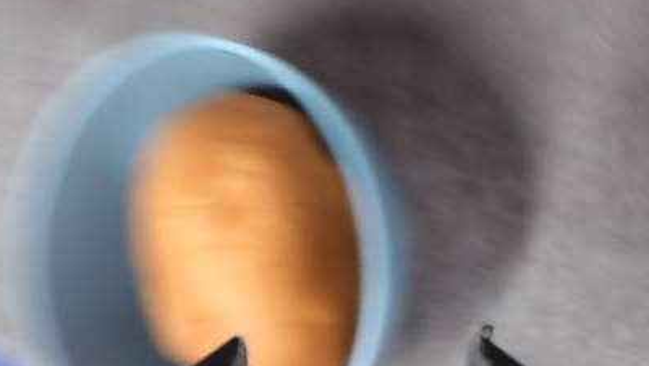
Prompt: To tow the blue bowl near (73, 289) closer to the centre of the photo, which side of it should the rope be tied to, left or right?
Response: right

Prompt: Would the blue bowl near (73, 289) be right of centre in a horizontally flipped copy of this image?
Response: yes

